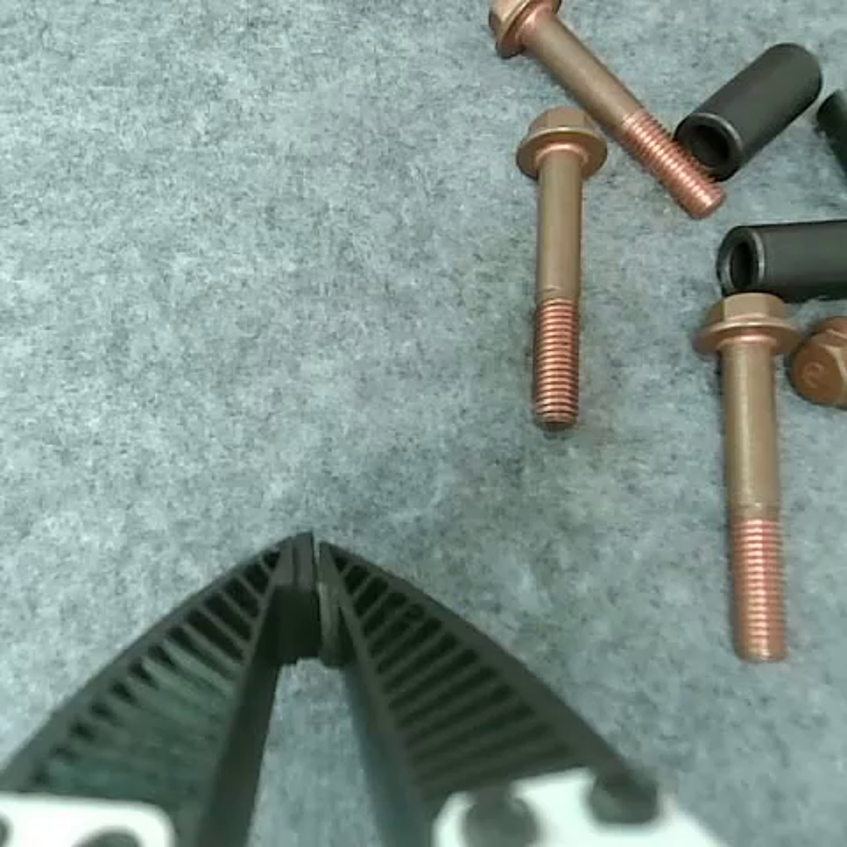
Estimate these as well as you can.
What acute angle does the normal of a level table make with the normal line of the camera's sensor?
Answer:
22 deg.
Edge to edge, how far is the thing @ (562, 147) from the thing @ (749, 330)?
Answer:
2.5 centimetres.
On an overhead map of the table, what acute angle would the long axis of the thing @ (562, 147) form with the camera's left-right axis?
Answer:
89 deg.
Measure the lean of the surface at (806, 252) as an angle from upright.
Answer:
79 deg.
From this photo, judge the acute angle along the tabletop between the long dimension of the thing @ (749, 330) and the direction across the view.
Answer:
88 deg.
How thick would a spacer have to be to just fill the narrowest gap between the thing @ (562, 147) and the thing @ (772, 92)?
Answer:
2.0 centimetres.
